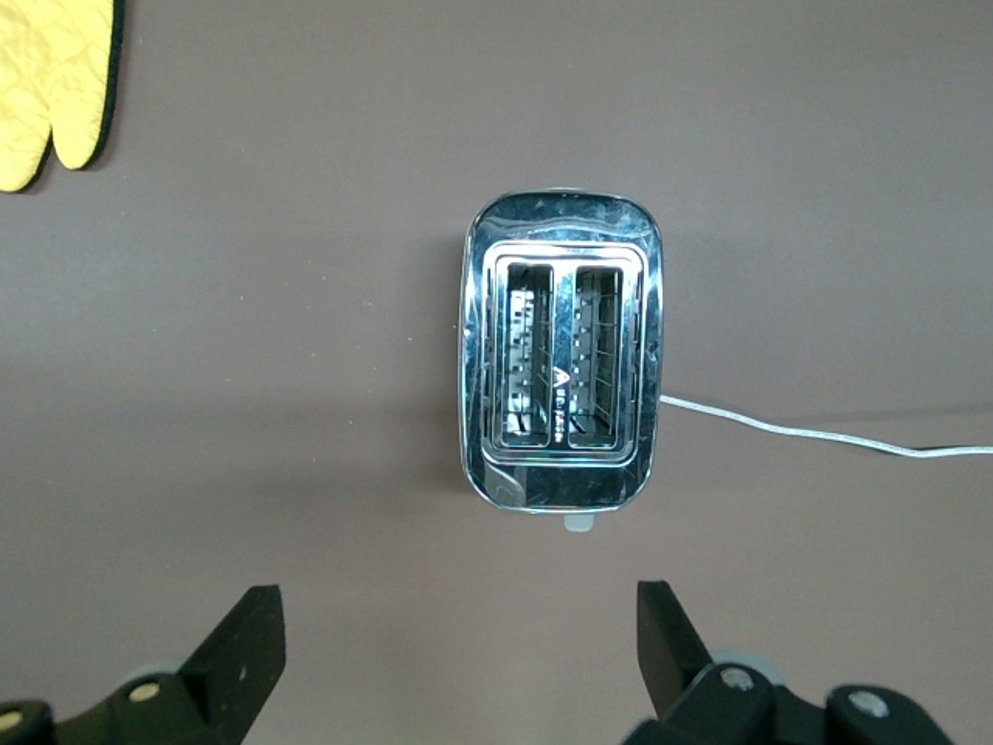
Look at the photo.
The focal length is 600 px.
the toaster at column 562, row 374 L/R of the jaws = Right
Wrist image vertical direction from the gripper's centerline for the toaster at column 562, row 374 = Up
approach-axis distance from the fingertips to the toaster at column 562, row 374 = 325 mm
